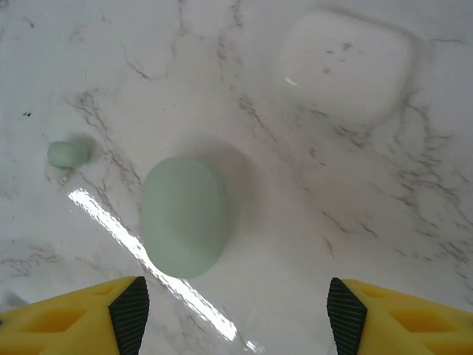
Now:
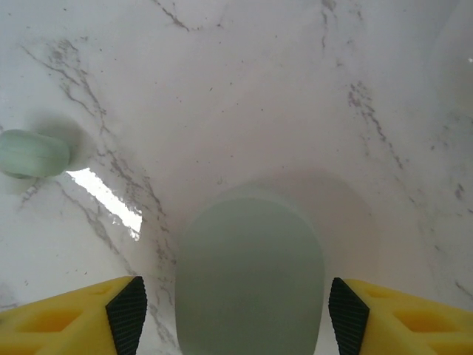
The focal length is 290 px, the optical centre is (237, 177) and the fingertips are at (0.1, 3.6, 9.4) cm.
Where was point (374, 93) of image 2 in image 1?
[253, 100]
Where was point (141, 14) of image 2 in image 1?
[125, 74]
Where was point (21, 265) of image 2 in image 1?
[59, 228]
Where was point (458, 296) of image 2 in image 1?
[325, 220]
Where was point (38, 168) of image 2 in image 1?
[70, 160]
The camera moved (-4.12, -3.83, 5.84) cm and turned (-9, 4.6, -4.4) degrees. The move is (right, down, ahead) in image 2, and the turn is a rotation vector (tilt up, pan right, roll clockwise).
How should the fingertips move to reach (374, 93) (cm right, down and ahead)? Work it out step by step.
Match in image 1: (253, 100)
Lens distortion: small
Without the rotation = (253, 100) rotated by (9, -4.6, 4.4) degrees = (238, 50)
Disparity in x = 238 − 374 = -136 px
Pixels from centre = 238 − 237 = 1 px
Depth = (focal length × move right − pixels from centre × move ahead) ÷ disparity = (290 × (-4.12) − 1 × 5.84) ÷ (-136) = (-1194.8 − 5.84) ÷ (-136) = -1200.64 ÷ (-136) = 8.8 cm
Right of the camera = (x − centre x) × depth ÷ focal length = (374 − 237) × 8.8 ÷ 290 = 4.2 cm
Down from the camera = (y − centre y) × depth ÷ focal length = (93 − 177) × 8.8 ÷ 290 = -2.5 cm
Offset = (right, down, depth) − fingertips = (4.2, -2.5, 8.8) − (0.1, 3.6, 9.4) = (4.1, -6.1, -0.6) cm
Is that point where the fingertips would close? no
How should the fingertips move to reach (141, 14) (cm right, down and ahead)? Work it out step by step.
Match in image 1: (125, 74)
Lens distortion: small
Without the rotation = (125, 74) rotated by (9, -4.6, 4.4) degrees = (99, 4)
Disparity in x = 99 − 141 = -42 px
Pixels from centre = 99 − 237 = -138 px
Depth = (focal length × move right − pixels from centre × move ahead) ÷ disparity = (290 × (-4.12) − (-138) × 5.84) ÷ (-42) = (-1194.8 − (-805.92)) ÷ (-42) = -388.88 ÷ (-42) = 9.3 cm
Right of the camera = (x − centre x) × depth ÷ focal length = (141 − 237) × 9.3 ÷ 290 = -3.1 cm
Down from the camera = (y − centre y) × depth ÷ focal length = (14 − 177) × 9.3 ÷ 290 = -5.2 cm
Offset = (right, down, depth) − fingertips = (-3.1, -5.2, 9.3) − (0.1, 3.6, 9.4) = (-3.2, -8.8, -0.1) cm
Is that point where the fingertips would close? no
